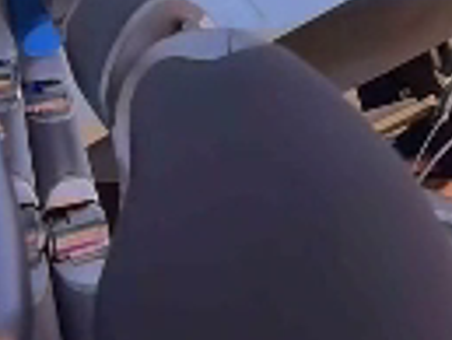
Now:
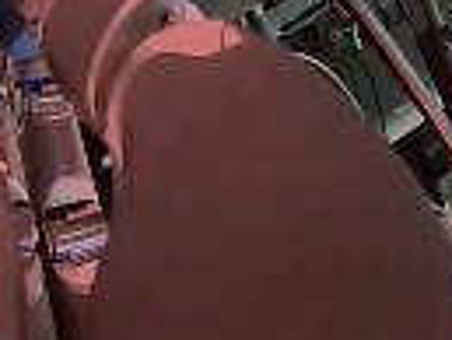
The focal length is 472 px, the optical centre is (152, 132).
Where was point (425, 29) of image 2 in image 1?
out of view
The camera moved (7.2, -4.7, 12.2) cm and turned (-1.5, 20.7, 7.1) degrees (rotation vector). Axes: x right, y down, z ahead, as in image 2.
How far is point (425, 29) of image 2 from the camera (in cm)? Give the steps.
Match in image 1: out of view, so can't triangulate
Depth ~ 65.8 cm
